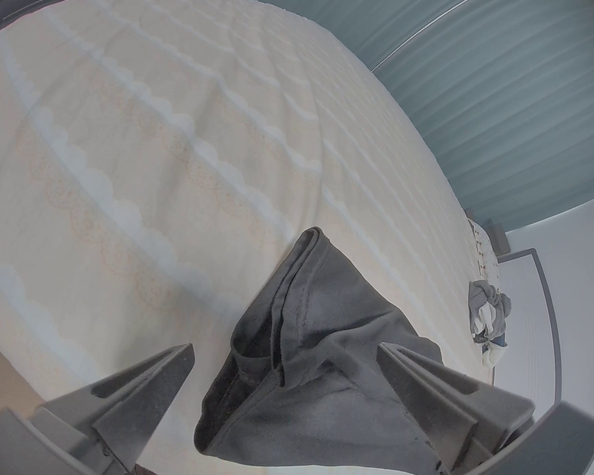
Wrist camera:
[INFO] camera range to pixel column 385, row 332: 16.1 centimetres
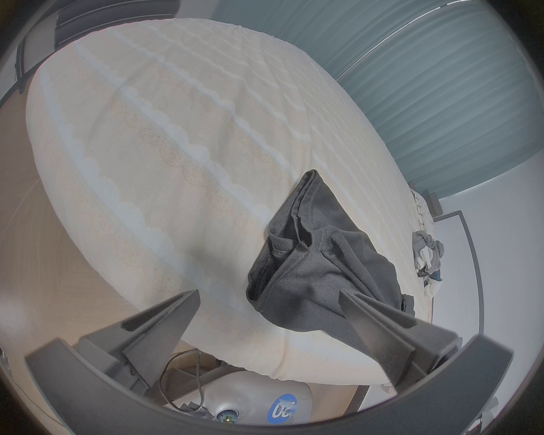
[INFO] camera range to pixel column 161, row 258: 8.8 centimetres
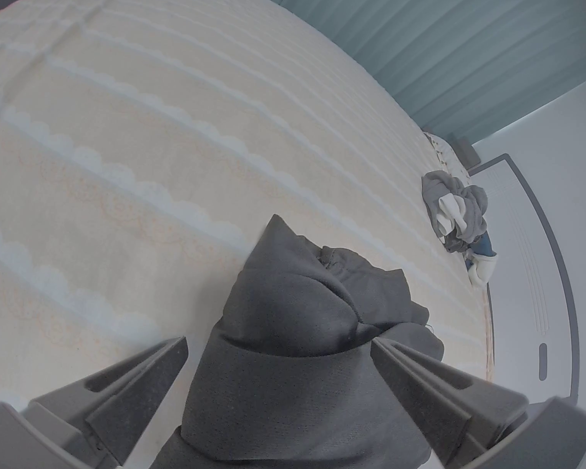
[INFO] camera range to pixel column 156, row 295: 9.3 centimetres
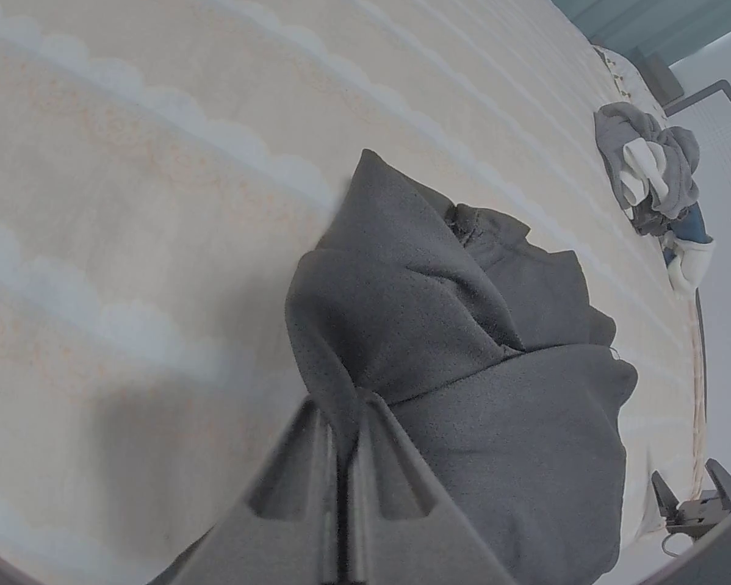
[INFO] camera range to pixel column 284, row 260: 11.2 centimetres
